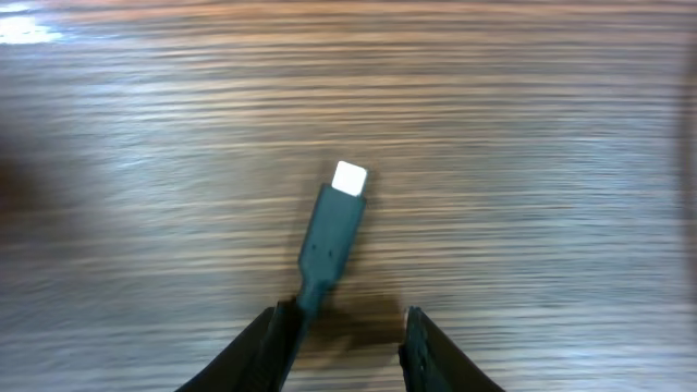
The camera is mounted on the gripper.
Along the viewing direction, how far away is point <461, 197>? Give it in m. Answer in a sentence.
That's 0.098 m.
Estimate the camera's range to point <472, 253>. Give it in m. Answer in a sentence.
That's 0.100 m.
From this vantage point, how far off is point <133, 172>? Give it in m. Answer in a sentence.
It's 0.094 m away.
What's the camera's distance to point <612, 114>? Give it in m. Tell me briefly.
Estimated at 0.098 m.
